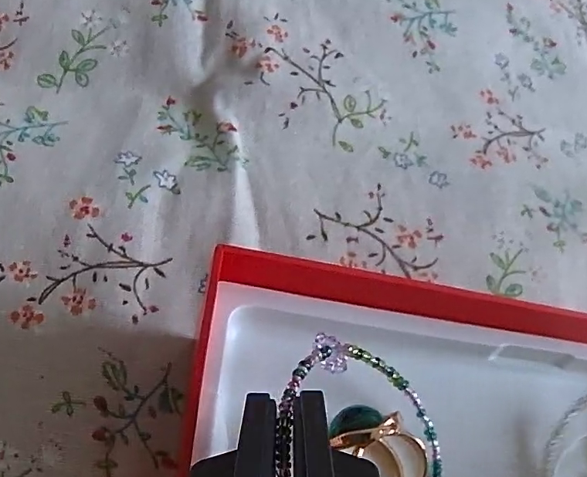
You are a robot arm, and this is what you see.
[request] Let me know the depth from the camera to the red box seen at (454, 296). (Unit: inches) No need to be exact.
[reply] The estimated depth of the red box seen at (454, 296) from the camera is 6in.
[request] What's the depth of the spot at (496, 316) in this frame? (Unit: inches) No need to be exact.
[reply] In this image, the depth of the spot at (496, 316) is roughly 6in.
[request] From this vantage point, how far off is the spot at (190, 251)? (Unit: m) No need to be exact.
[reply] The spot at (190, 251) appears at a camera distance of 0.20m.
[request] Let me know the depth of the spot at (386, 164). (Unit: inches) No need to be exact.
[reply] Relative to the camera, the spot at (386, 164) sits at a depth of 10in.
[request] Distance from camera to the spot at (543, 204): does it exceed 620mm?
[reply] nope
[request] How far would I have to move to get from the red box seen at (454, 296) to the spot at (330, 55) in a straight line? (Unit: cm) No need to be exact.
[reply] The estimated distance from the spot at (330, 55) to the red box seen at (454, 296) is 15cm.
